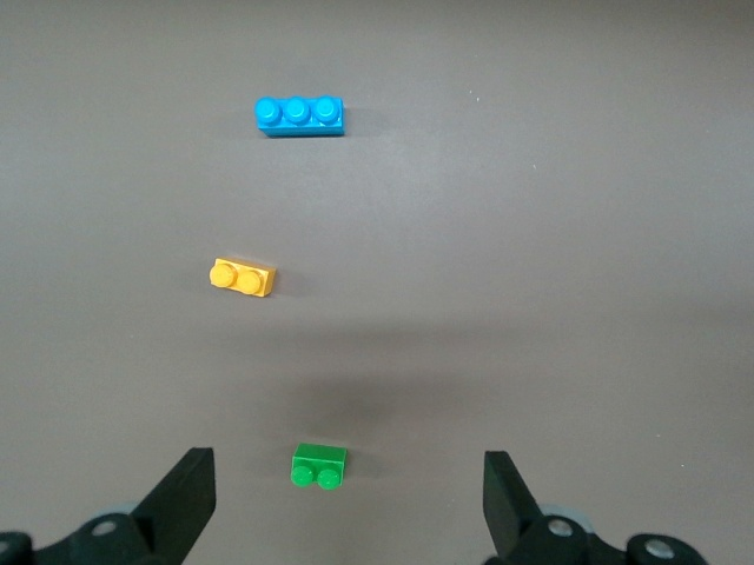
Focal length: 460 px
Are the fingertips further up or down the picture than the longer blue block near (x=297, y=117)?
down
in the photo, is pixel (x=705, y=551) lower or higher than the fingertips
lower
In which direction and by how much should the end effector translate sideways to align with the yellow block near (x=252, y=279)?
13.5 centimeters left
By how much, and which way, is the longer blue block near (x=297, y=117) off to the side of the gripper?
8.0 centimeters left
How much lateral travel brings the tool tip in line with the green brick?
6.5 centimeters left
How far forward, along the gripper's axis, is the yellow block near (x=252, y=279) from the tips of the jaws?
35.5 centimeters
